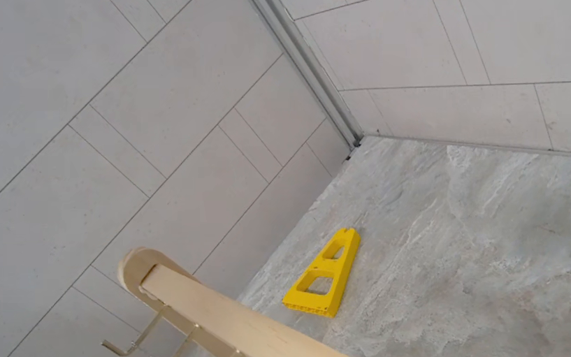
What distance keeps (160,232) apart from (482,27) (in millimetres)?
540

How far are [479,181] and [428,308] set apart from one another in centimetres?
18.0

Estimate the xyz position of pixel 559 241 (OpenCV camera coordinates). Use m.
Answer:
(0.274, 0.055, 0.429)

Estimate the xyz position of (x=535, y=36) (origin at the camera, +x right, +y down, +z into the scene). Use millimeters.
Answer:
(255, -135, 476)

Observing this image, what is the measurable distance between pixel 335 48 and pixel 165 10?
240mm

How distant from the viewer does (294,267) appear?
0.713 meters

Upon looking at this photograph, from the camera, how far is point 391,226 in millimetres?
630

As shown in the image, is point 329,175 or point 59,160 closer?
point 59,160

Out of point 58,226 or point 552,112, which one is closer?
point 552,112

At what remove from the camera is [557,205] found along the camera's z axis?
46.1 cm

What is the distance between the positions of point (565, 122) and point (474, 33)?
0.140m

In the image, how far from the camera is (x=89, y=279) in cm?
75.5

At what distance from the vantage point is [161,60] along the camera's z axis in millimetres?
775

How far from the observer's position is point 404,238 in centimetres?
59.4

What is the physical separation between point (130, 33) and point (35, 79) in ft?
0.432

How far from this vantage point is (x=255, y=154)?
2.762 ft

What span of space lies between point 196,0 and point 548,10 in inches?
19.95

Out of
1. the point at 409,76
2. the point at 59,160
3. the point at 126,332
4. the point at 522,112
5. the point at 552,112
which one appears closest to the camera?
the point at 552,112

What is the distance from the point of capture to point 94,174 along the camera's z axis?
75.1 cm

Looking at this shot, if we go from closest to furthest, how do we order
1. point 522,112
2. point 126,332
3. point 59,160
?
point 522,112
point 59,160
point 126,332

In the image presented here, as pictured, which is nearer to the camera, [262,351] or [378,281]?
[262,351]

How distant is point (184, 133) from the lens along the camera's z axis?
2.608 feet

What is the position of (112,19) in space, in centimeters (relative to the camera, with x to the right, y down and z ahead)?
(-21.7, -18.5, 74.8)
